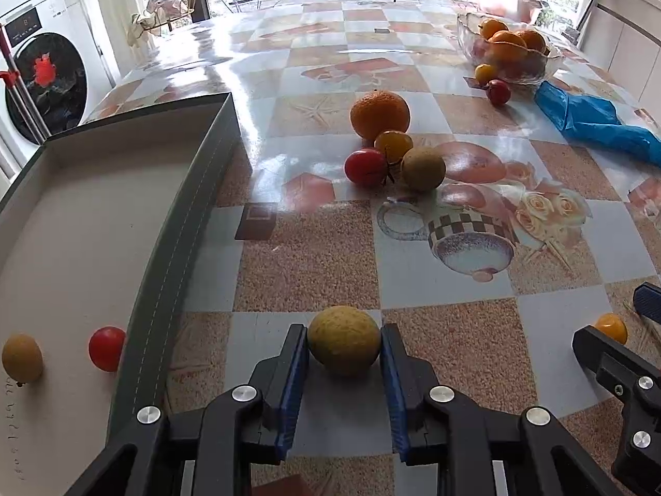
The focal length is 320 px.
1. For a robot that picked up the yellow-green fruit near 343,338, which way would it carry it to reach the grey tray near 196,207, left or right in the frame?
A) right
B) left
B)
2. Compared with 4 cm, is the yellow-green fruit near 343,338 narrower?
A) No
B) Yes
B)
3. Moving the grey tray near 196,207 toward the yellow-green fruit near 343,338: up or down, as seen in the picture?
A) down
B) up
A)
